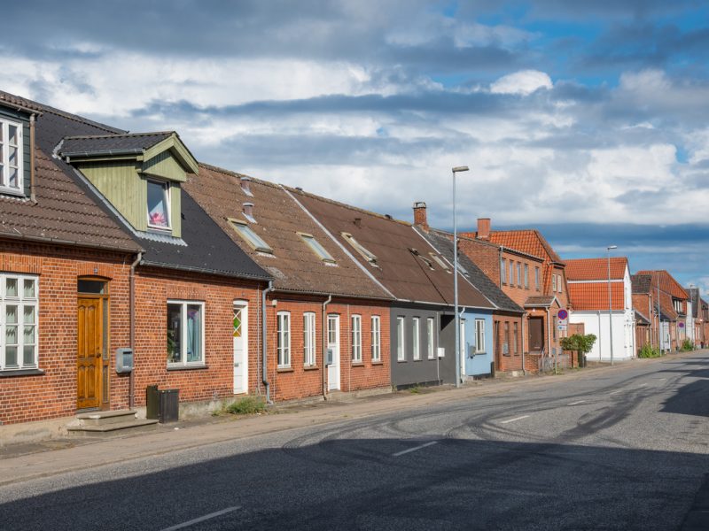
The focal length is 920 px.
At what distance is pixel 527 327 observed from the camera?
2133 inches

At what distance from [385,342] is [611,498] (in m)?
21.8

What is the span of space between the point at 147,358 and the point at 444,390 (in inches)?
626

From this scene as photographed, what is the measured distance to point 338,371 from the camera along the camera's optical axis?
29172mm

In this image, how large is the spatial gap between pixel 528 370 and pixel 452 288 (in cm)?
1305

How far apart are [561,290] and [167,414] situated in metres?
46.7

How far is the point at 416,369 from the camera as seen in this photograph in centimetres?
3491

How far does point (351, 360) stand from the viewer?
2956 cm

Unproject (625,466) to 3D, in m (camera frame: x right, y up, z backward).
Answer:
(3.81, -2.84, -13.02)

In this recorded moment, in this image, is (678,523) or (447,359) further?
(447,359)

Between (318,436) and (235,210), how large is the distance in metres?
11.8

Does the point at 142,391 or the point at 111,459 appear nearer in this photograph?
the point at 111,459

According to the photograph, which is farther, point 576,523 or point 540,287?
point 540,287

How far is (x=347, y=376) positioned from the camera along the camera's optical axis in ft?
96.4

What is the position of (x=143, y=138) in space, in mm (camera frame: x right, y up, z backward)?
(-4812, 2896, -21047)

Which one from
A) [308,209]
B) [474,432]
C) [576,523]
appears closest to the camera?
[576,523]

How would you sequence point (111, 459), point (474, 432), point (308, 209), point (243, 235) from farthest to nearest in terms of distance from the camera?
point (308, 209) → point (243, 235) → point (474, 432) → point (111, 459)

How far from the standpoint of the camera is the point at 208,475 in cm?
1243

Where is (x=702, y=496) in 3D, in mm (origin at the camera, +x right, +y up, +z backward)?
(3983, -2654, -10586)

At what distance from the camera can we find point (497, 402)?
2677cm

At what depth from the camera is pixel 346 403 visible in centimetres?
2745

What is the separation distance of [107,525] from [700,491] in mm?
6796

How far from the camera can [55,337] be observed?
17.4 meters
